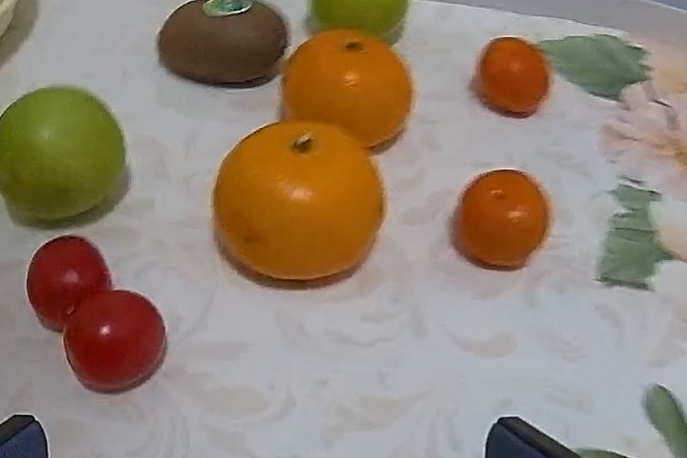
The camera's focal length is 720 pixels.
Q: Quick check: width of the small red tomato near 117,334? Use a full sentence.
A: In reality, the small red tomato near 117,334 is 3.3 cm wide.
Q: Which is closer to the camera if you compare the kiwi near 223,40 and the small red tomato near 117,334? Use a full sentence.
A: Of the kiwi near 223,40 and the small red tomato near 117,334, the lower depth value goes to the small red tomato.
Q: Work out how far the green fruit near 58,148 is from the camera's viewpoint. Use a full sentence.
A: The distance from the camera to the green fruit near 58,148 is 25.7 cm.
